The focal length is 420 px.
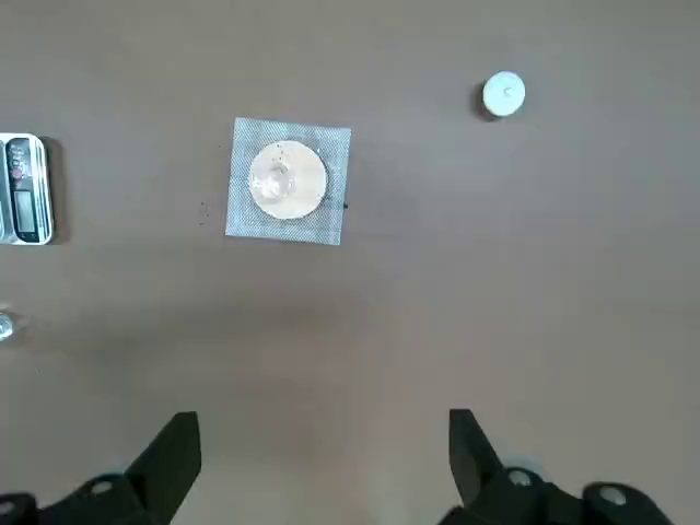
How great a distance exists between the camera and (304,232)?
465 mm

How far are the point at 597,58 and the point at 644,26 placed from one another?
0.066m

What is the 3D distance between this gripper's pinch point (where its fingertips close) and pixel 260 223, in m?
0.335

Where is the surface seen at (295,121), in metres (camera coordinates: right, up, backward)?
(-0.075, 0.191, -0.568)

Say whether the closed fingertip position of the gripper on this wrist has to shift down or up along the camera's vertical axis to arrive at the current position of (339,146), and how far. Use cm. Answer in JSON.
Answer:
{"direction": "up", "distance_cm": 18.0}

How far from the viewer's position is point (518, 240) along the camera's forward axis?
58.7cm

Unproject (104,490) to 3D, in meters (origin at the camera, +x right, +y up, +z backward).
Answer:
(-0.057, -0.052, -0.096)

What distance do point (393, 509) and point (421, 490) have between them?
0.180 ft

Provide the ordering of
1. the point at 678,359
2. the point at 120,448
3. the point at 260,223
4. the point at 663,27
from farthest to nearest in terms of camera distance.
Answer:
the point at 120,448
the point at 678,359
the point at 663,27
the point at 260,223

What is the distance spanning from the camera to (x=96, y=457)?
0.657m

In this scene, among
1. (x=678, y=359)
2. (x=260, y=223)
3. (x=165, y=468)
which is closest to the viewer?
(x=165, y=468)

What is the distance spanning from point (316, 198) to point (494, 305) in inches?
12.26

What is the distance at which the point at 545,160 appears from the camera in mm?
569

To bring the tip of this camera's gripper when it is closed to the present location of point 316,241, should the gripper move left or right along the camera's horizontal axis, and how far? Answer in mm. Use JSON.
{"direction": "left", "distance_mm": 30}

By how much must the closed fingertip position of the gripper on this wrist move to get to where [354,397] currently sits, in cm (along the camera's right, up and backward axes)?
(1.4, -14.4, -47.6)

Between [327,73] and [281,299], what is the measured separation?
0.314 metres

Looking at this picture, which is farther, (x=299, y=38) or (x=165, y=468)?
(x=299, y=38)

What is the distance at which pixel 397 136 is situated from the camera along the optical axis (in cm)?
56.8

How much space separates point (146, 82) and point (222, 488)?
0.609m

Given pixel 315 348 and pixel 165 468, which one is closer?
pixel 165 468

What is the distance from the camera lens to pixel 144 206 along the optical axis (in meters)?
0.591

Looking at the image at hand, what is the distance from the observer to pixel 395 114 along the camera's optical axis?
1.849 ft

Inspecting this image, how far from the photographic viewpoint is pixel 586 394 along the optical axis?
622 millimetres

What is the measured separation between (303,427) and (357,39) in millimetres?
554

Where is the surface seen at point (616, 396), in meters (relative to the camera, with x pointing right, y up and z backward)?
(0.391, -0.196, -0.621)

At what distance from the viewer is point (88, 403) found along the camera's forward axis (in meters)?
0.642

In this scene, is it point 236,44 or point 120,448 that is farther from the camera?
point 120,448
